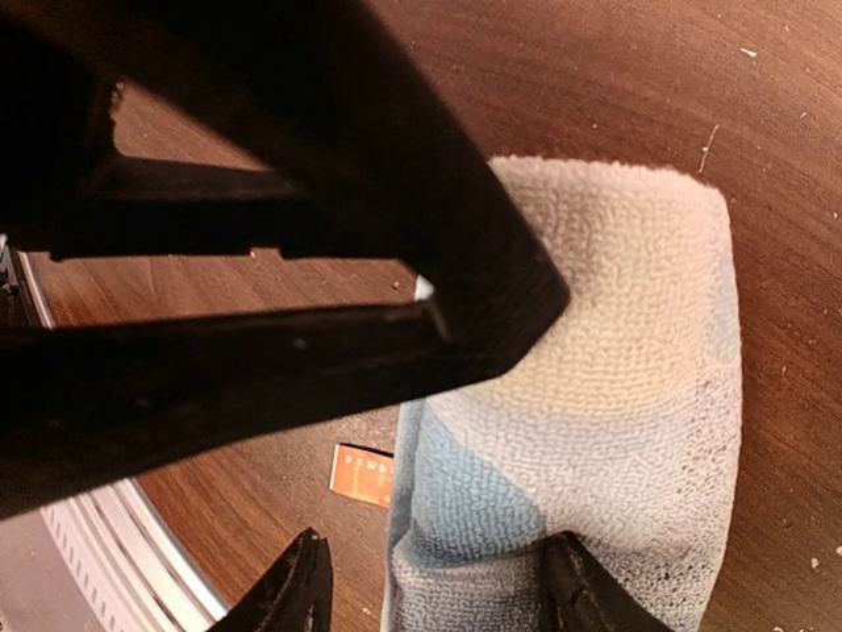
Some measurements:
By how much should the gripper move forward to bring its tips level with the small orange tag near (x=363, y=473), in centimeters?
Approximately 4.1 centimeters.
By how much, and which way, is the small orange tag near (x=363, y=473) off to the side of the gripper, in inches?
For the small orange tag near (x=363, y=473): 0.9 inches left.
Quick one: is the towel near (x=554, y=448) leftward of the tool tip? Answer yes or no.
No.
